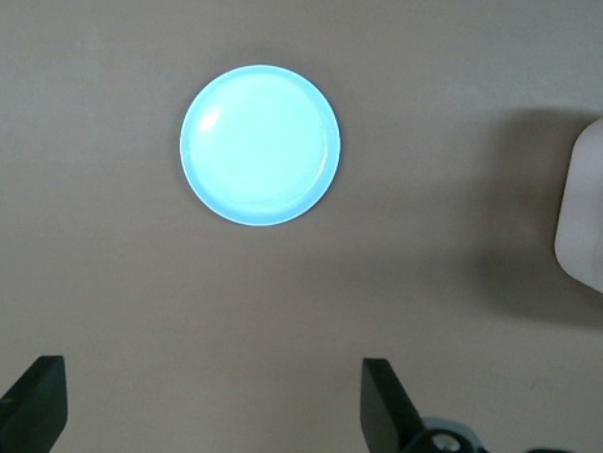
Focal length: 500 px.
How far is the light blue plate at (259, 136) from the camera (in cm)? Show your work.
Actual span ≈ 18.5 cm
Edges: (203, 202), (316, 89)
Span in the image = √((316 − 203)² + (202 − 89)²) = 160 px
Depth = focal length × actual span / span in the image = 500 × 18.5 / 160 = 57.8 cm
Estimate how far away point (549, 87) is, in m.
0.584
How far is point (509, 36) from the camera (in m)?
0.579
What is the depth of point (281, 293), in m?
0.617
